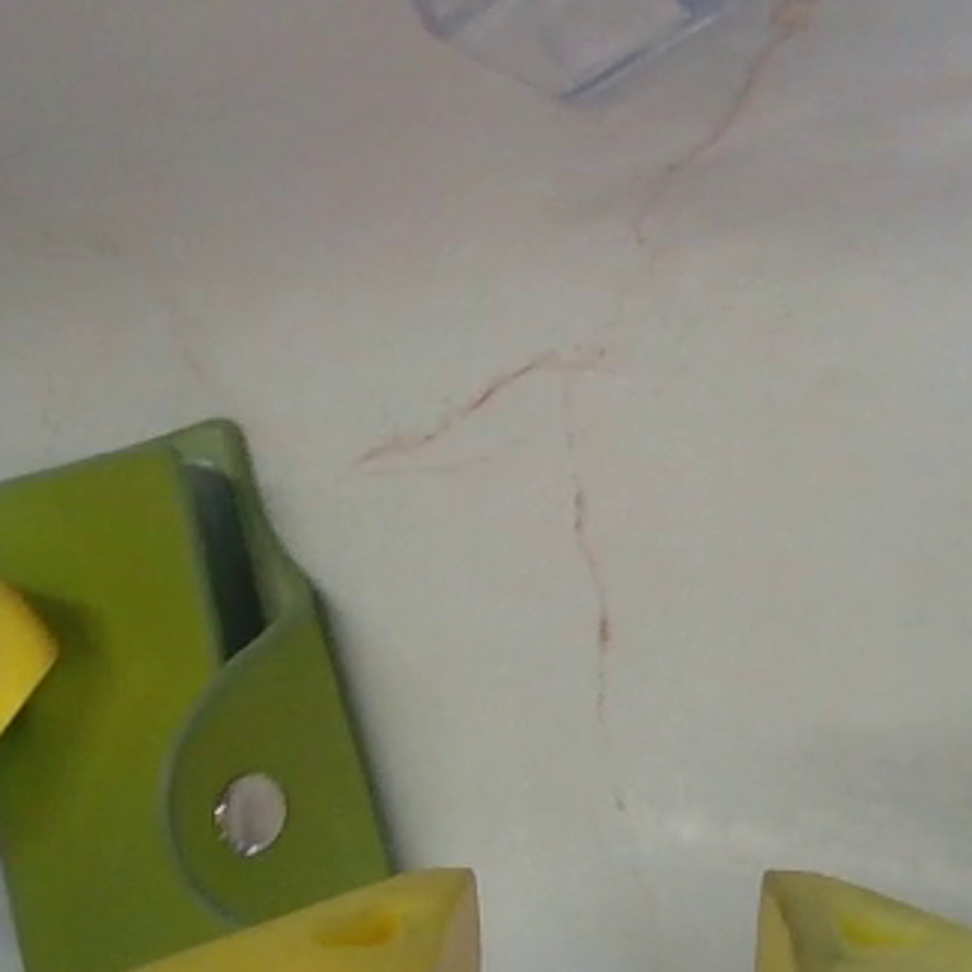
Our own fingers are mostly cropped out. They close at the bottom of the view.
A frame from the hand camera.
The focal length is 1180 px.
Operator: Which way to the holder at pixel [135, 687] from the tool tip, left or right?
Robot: left
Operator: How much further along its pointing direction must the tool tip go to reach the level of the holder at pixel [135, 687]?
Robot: 7.6 cm
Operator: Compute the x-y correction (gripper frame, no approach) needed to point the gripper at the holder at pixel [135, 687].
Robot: 7.3 cm left, 3.1 cm down
